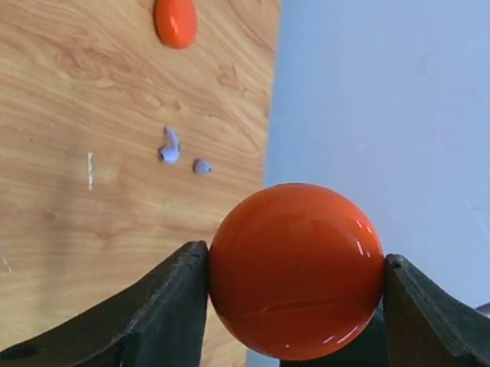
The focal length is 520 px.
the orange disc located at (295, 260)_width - 4.6 cm
